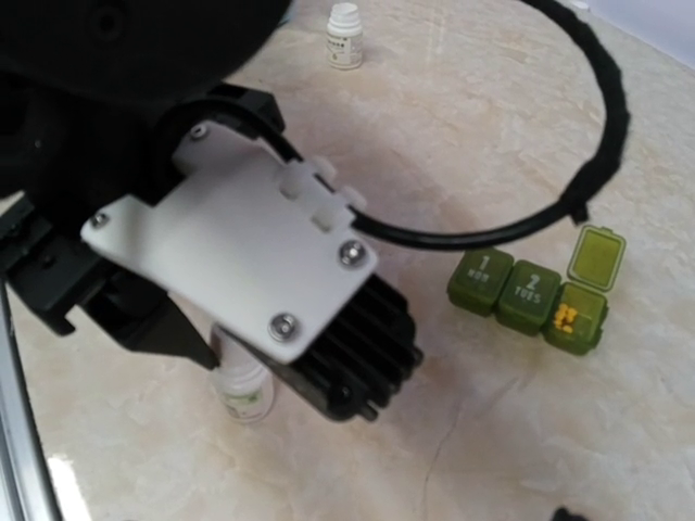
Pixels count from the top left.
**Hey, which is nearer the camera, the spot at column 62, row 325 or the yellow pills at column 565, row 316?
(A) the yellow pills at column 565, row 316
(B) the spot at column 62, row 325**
B

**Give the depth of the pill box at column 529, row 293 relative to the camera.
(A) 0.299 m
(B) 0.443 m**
A

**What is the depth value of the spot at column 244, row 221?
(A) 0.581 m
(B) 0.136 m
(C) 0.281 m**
B

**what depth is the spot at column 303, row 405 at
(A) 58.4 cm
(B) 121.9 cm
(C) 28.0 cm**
C

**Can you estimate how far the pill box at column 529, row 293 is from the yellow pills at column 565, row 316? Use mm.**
24 mm

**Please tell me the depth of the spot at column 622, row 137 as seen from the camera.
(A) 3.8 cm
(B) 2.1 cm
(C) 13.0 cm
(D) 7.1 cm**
C

